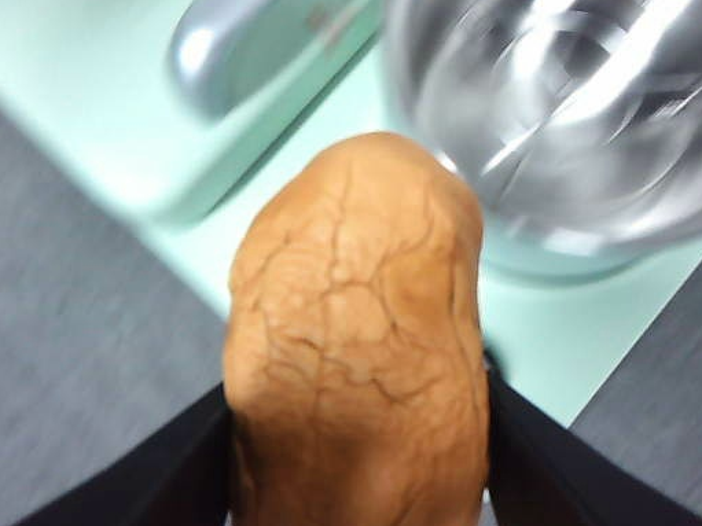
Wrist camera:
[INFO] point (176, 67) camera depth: 9 in
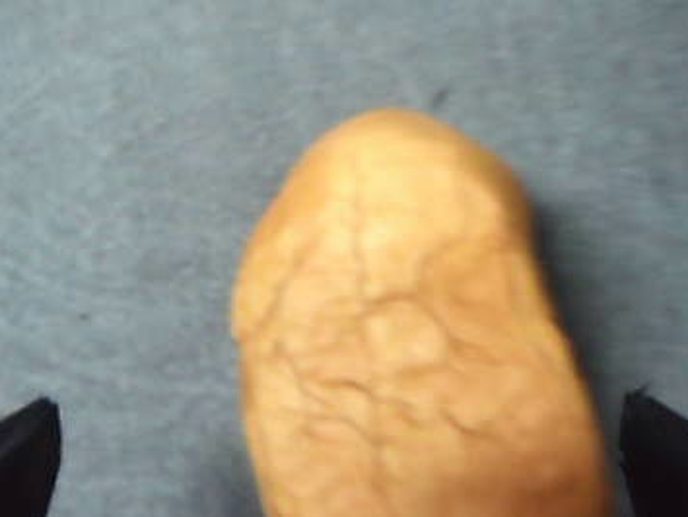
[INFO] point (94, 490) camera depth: 6 in
